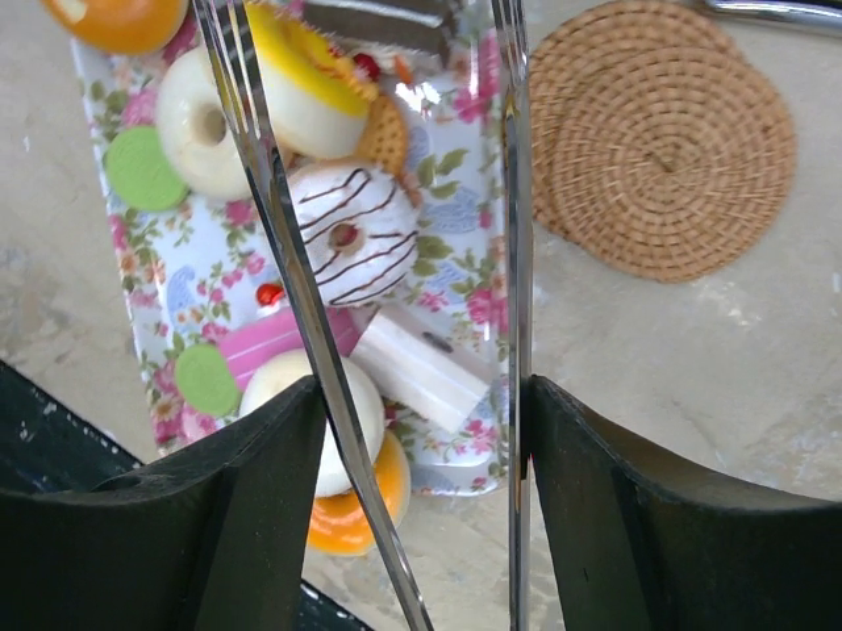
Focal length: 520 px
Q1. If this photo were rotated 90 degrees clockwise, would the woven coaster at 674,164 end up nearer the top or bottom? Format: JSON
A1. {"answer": "bottom"}

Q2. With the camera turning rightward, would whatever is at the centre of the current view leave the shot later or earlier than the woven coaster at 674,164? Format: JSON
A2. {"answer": "earlier"}

